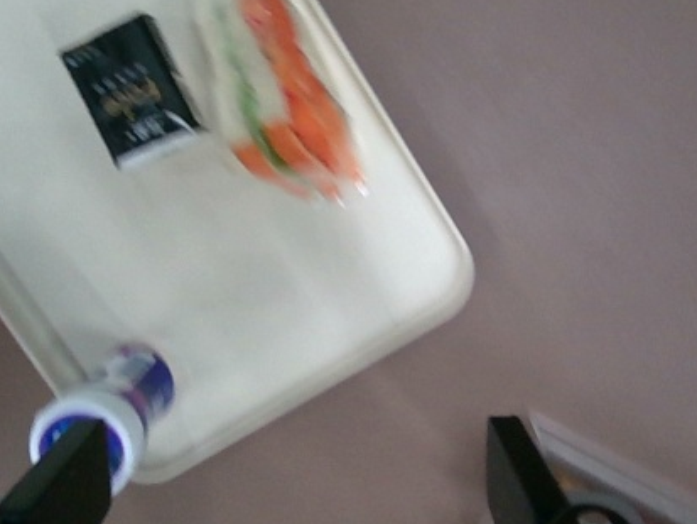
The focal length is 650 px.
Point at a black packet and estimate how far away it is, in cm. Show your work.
Location: (125, 76)
Edge pixels: (105, 33), (160, 149)
Span in pixels = sqrt((160 - 105)**2 + (149 - 33)**2) = 128 px
Physical span ~ 7.0 cm
Depth = focal length * physical span / span in pixels = 650 * 7.0 / 128 = 35.5 cm
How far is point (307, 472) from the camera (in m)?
0.419
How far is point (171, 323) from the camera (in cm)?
40.6
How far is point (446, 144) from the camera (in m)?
0.388
